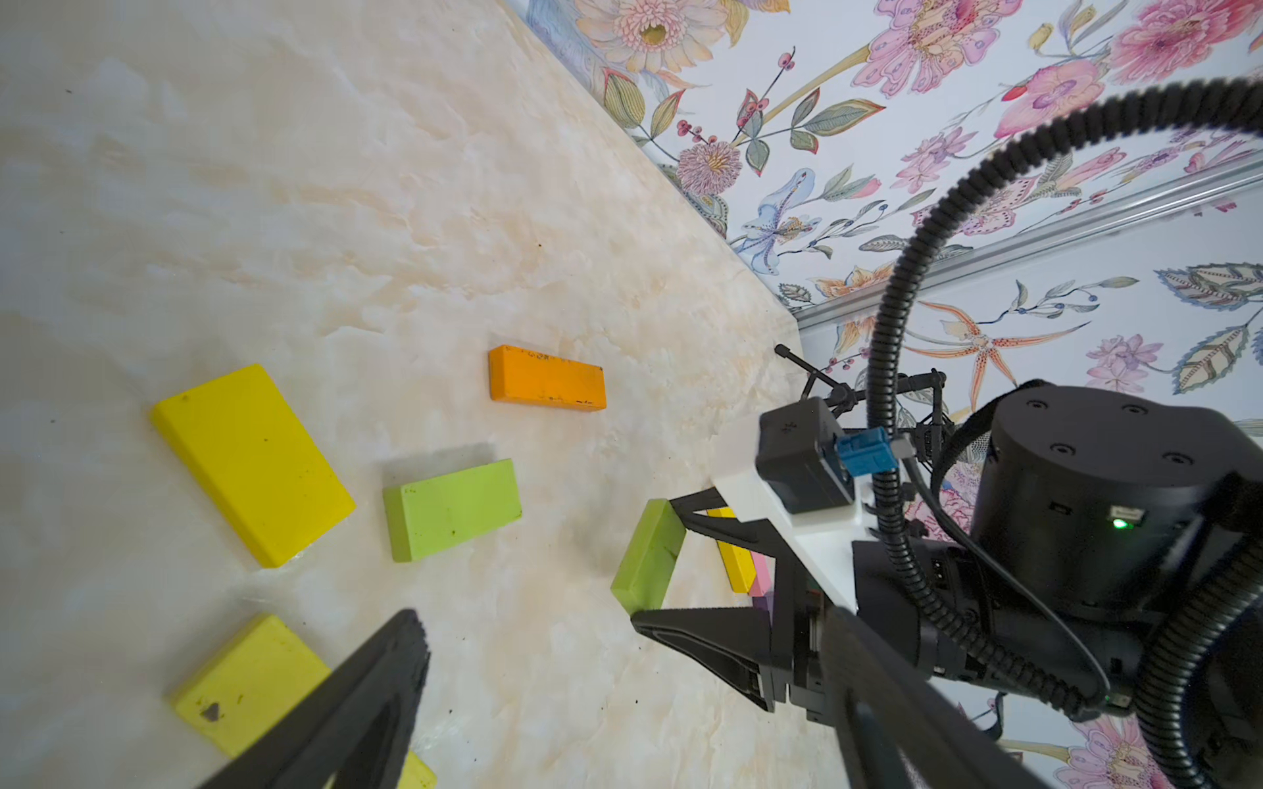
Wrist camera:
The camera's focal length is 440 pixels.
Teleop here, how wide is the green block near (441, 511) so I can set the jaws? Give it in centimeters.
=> 2.9 centimeters.
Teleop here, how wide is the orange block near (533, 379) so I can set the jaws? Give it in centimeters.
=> 2.9 centimeters.
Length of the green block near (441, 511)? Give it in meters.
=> 0.060 meters.
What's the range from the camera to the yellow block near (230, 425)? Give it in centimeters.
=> 14.5 centimeters.
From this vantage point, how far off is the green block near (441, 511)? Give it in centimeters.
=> 19.6 centimeters.
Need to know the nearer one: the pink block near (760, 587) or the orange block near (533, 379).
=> The orange block.
